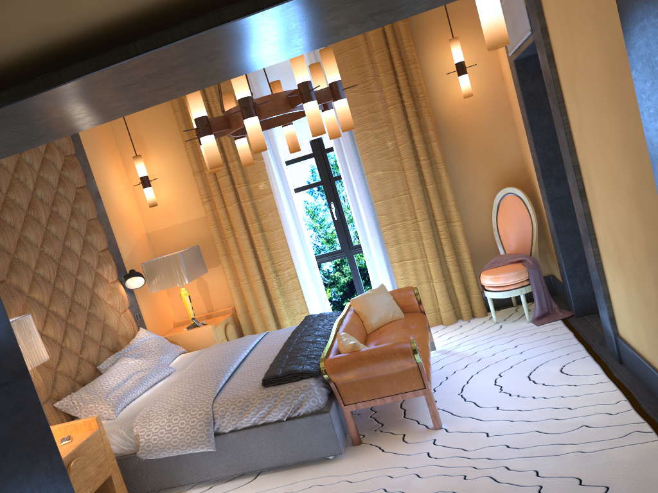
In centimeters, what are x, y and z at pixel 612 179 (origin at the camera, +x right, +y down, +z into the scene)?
(148, -41, 299)

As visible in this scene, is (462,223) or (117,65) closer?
(117,65)

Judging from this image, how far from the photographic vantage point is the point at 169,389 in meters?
4.04

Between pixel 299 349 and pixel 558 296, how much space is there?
282 centimetres

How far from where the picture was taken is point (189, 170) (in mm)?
5898

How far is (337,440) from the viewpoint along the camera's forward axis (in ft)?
11.4

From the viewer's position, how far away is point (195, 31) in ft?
4.60

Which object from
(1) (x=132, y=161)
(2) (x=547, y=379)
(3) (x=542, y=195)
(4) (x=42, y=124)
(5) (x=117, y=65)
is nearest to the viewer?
(5) (x=117, y=65)

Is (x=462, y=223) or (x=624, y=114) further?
(x=462, y=223)

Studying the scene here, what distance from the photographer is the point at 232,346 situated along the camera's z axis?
4.63 metres

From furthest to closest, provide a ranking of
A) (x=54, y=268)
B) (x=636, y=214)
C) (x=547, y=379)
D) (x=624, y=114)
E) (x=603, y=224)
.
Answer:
(x=54, y=268) → (x=547, y=379) → (x=603, y=224) → (x=636, y=214) → (x=624, y=114)

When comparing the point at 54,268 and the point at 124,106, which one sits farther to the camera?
the point at 54,268

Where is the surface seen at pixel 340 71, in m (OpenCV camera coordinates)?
(0.11, -1.75, 5.34)

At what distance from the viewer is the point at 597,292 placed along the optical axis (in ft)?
12.4

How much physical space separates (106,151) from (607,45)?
4743 mm

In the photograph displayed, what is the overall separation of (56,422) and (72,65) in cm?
325

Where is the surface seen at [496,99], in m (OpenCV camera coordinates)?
(1.56, -1.49, 5.31)

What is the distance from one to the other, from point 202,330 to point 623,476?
12.6ft

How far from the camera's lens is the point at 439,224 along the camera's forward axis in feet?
17.7

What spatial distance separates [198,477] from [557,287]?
3.61m

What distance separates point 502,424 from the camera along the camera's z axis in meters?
3.37

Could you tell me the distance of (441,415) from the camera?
3727mm

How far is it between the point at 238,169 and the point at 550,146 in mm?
2858
